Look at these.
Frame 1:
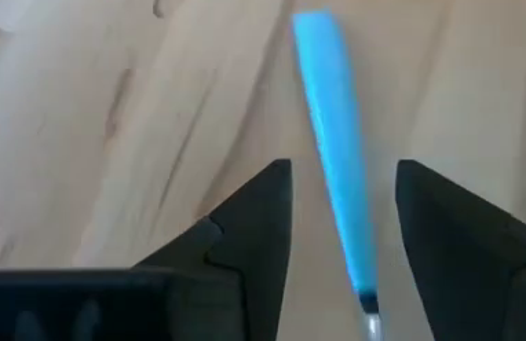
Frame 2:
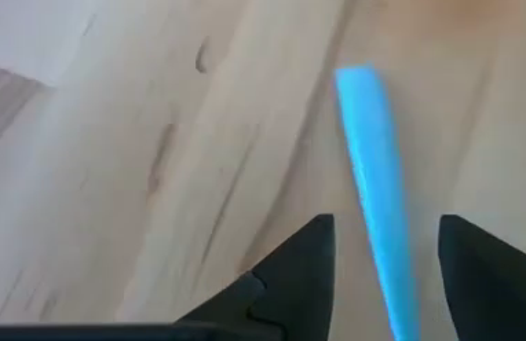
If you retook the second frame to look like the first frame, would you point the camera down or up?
down
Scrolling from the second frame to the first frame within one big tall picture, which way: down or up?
down
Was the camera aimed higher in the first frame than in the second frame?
no
